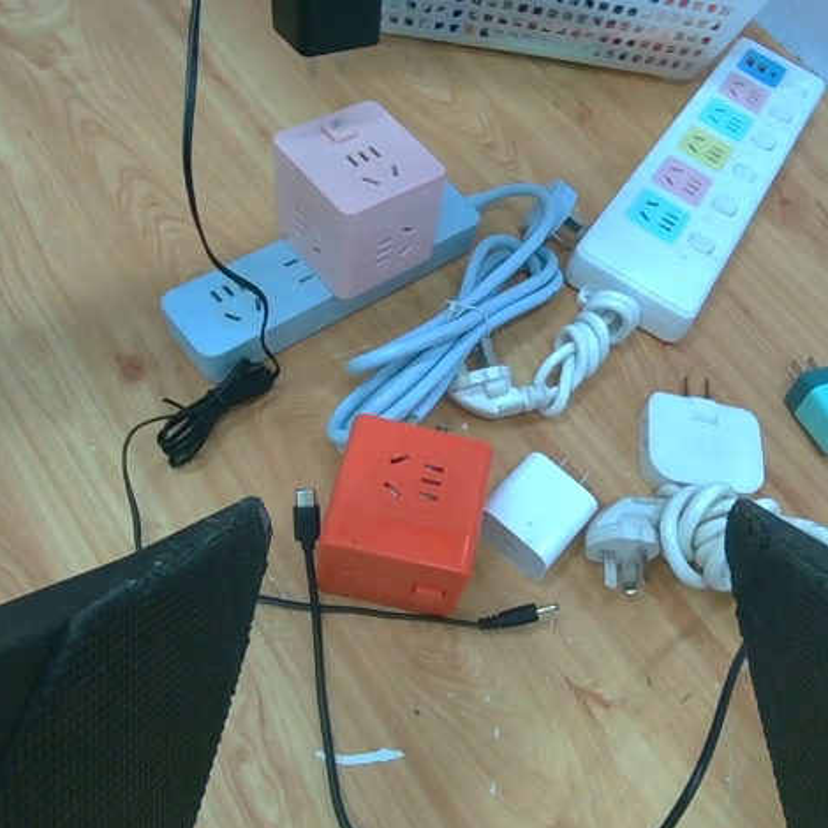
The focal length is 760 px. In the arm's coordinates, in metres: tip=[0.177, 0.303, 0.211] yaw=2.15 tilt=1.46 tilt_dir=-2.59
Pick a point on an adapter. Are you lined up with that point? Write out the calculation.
Adapter: pixel (539, 510)
Where the gripper would land, going straight down: (395, 726)
Offset right in the picture ~ 0.053 m
Offset up in the picture ~ 0.091 m
Picture right, in the arm's axes = (cos(yaw), sin(yaw)) = (cos(2.15), sin(2.15)) = (-0.547, 0.837)
Picture up, in the arm's axes = (-sin(yaw), cos(yaw)) = (-0.837, -0.547)
Move = offset right * picture right + offset up * picture up = 0.053 * (-0.547, 0.837) + 0.091 * (-0.837, -0.547) = (-0.105, -0.005) m
Target = tip + move = (0.177, 0.303) + (-0.105, -0.005) = (0.072, 0.298) m
Distance to move = sqrt((-0.105)**2 + (-0.005)**2) = 0.105 m
Lined up (within 0.02 m)? 0.105 >= 0.02, so no
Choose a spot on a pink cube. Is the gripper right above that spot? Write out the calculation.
Pink cube: pixel (358, 175)
Where the gripper would land, going straight down: (395, 726)
Offset right in the picture ~ -0.047 m
Offset up in the picture ~ 0.213 m
Picture right, in the arm's axes = (cos(yaw), sin(yaw)) = (cos(2.15), sin(2.15)) = (-0.547, 0.837)
Picture up, in the arm's axes = (-sin(yaw), cos(yaw)) = (-0.837, -0.547)
Move = offset right * picture right + offset up * picture up = -0.047 * (-0.547, 0.837) + 0.213 * (-0.837, -0.547) = (-0.153, -0.156) m
Target = tip + move = (0.177, 0.303) + (-0.153, -0.156) = (0.024, 0.147) m
Distance to move = sqrt((-0.153)**2 + (-0.156)**2) = 0.219 m
Lined up (within 0.02 m)? 0.219 >= 0.02, so no
